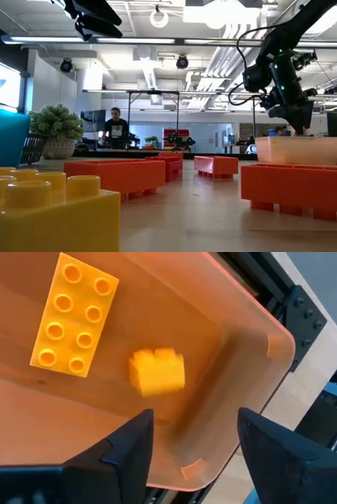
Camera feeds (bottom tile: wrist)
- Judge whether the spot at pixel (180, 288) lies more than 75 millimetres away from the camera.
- yes
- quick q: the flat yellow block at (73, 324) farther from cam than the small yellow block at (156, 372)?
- no
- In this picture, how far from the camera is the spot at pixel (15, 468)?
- Somewhere near 3.6 centimetres.
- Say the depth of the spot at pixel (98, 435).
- About 19.1 centimetres.
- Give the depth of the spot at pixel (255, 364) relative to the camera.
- It's roughly 17.4 centimetres from the lens.
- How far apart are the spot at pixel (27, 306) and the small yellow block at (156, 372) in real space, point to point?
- roughly 8.8 centimetres
